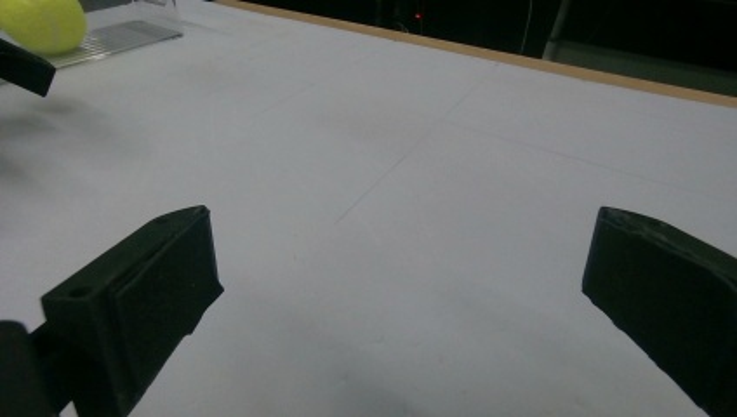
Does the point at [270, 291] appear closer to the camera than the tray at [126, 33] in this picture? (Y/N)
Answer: Y.
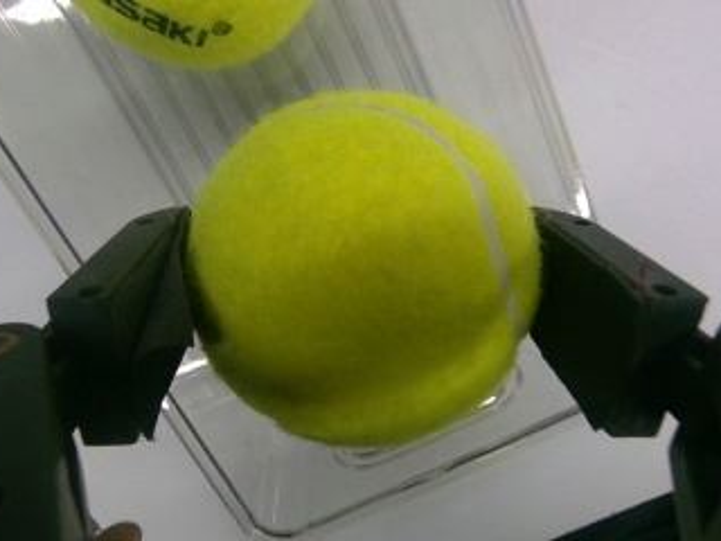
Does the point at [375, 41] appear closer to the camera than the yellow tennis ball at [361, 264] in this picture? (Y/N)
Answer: N.
